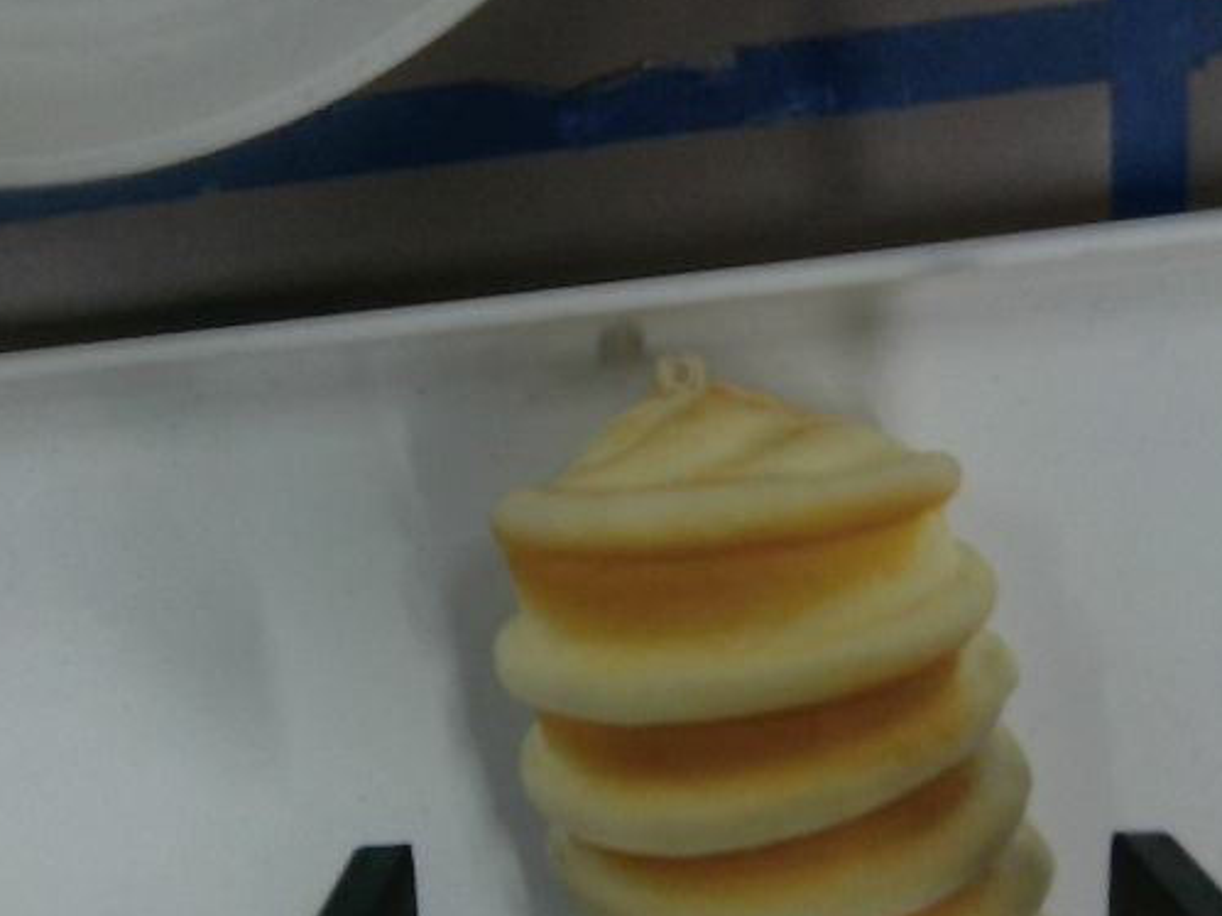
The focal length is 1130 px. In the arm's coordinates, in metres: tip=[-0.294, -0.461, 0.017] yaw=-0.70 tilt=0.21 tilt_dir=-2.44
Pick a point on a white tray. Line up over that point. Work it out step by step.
White tray: pixel (194, 601)
Going straight down, the gripper lands at: (757, 871)
Offset right in the image ≈ -0.084 m
Offset up in the image ≈ 0.033 m
Image right, in the arm's axes = (cos(yaw), sin(yaw)) = (cos(-0.70), sin(-0.70)) = (0.765, -0.644)
Image up, in the arm's axes = (-sin(yaw), cos(yaw)) = (0.644, 0.765)
Move = offset right × image right + offset up × image up = -0.084 × (0.765, -0.644) + 0.033 × (0.644, 0.765) = (-0.043, 0.079) m
New position = tip + move = (-0.294, -0.461) + (-0.043, 0.079) = (-0.337, -0.382) m
Length of the move = √((-0.043)² + 0.079²) = 0.090 m
Lined up before the move (within 0.02 m)? 0.090 ≥ 0.02, so no
